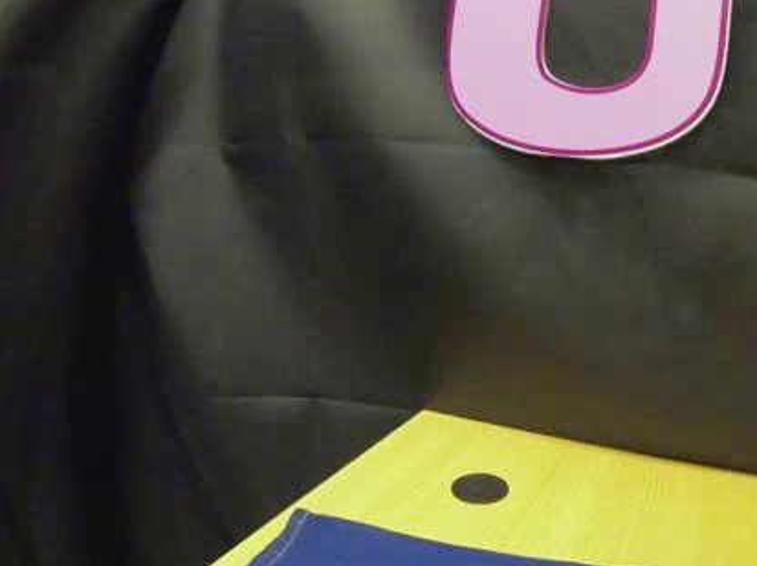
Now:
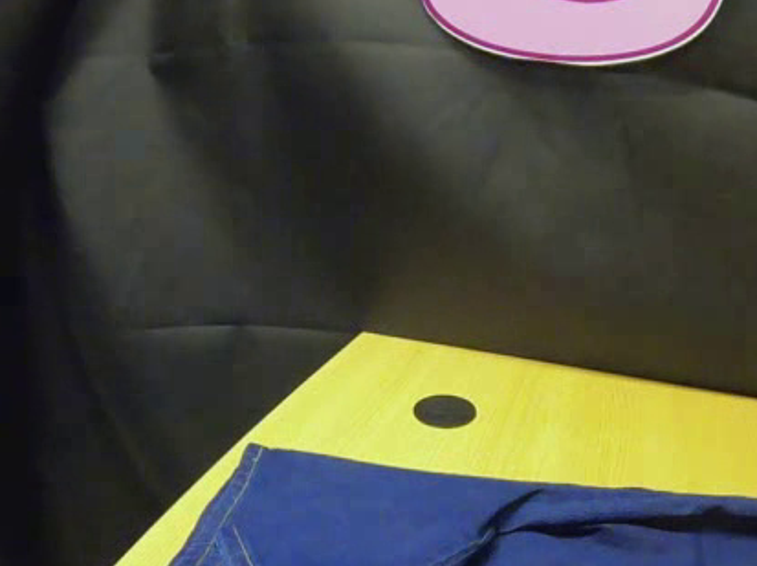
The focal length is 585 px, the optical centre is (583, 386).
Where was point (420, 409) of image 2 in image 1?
[458, 485]
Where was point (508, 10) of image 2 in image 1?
[526, 104]
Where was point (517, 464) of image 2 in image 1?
[534, 541]
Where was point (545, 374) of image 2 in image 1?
[584, 457]
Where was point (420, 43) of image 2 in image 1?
[452, 141]
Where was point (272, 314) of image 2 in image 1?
[341, 389]
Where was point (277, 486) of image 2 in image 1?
[312, 546]
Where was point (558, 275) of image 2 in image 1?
[594, 361]
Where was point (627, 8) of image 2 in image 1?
[634, 95]
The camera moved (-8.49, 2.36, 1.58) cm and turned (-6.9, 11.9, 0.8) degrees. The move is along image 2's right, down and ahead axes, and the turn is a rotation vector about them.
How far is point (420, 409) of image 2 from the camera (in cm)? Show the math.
Match in image 1: (458, 485)
Lens distortion: too large to triangulate
Depth by eye ≈ 50.5 cm
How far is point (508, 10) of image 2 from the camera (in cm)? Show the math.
Match in image 1: (526, 104)
Lens distortion: too large to triangulate
Depth by eye ≈ 40.1 cm
